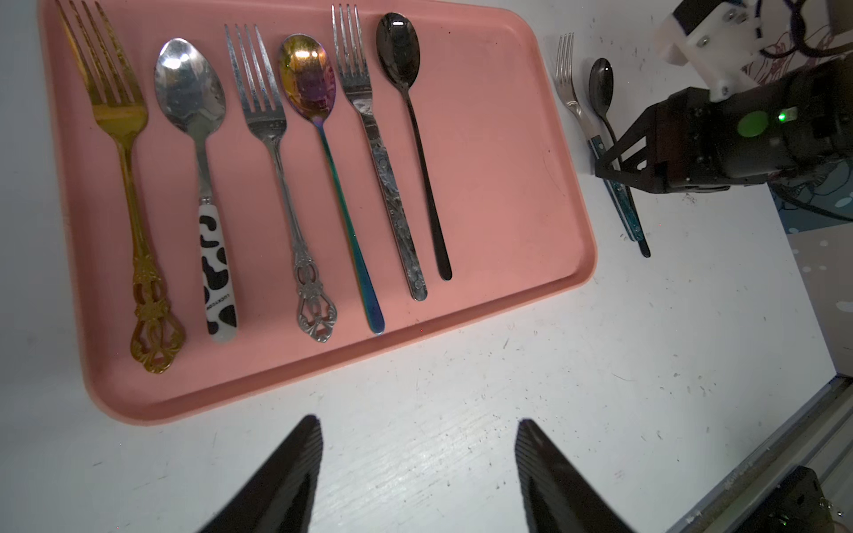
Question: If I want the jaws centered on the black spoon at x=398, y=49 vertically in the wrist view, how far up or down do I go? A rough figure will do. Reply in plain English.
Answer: To bring the jaws onto the black spoon at x=398, y=49 vertically in the wrist view, the gripper should travel 12 cm up.

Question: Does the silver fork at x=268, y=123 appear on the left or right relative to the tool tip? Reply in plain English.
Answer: In the photo, the silver fork at x=268, y=123 is found to the left of the gripper.

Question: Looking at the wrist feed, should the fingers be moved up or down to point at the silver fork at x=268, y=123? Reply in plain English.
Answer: For the fingers to point right at the silver fork at x=268, y=123, the wrist-cam view says move up.

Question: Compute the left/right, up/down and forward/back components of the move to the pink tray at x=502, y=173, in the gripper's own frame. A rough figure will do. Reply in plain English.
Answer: The TCP reaches the pink tray at x=502, y=173 after a tool-frame translation of 8 cm right, 3 cm up and 22 cm forward.

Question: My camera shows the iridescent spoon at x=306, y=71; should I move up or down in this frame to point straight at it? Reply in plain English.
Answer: To be aimed dead at the iridescent spoon at x=306, y=71, I should move in my camera view up.

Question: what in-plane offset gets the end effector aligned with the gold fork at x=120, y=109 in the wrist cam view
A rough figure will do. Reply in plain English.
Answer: To line the gripper up with the gold fork at x=120, y=109, it should move 19 cm left and 8 cm up.

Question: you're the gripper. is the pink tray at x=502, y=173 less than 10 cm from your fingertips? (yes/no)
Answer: no

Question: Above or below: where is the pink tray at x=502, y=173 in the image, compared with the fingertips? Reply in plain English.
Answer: The pink tray at x=502, y=173 appears above the fingertips in the image.

